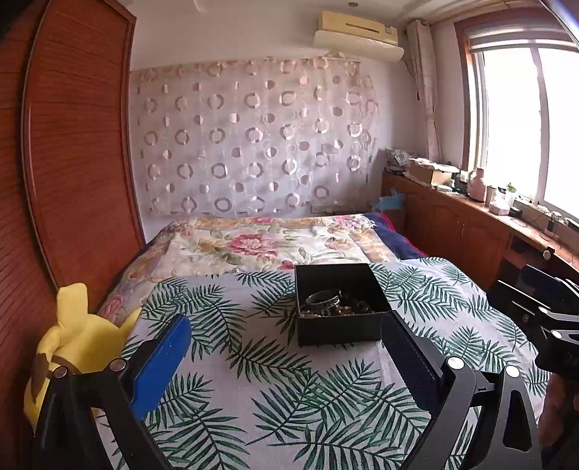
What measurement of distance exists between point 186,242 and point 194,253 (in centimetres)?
13.0

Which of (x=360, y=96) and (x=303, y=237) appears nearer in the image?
(x=303, y=237)

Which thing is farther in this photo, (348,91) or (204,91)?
(348,91)

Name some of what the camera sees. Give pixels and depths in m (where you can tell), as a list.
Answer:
- black open box (341,325): 0.281 m
- floral blanket (264,244): 1.231 m
- yellow plush toy (76,344)
- dark bangle (322,297)
- leaf-print cloth (249,390): 0.231 m
- wooden counter (479,217): 1.109 m

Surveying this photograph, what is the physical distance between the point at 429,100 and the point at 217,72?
6.327ft

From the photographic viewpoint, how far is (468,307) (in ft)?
1.113

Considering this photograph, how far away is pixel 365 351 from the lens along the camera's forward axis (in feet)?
0.928

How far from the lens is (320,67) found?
5.764 ft

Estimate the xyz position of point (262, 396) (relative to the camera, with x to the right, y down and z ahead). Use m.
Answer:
(-0.031, 0.185, 0.224)

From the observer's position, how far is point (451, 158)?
5.591 feet

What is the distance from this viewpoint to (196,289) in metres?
0.413

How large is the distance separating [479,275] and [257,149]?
1986mm

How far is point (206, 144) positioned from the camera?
74.70 inches

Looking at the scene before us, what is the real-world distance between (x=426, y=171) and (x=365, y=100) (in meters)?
0.906

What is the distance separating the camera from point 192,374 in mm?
245

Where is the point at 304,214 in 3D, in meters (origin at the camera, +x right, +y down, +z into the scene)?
(0.145, -0.204, 2.293)

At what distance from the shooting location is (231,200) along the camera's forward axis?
2.133 m

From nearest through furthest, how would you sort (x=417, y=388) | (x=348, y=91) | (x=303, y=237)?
(x=417, y=388)
(x=303, y=237)
(x=348, y=91)
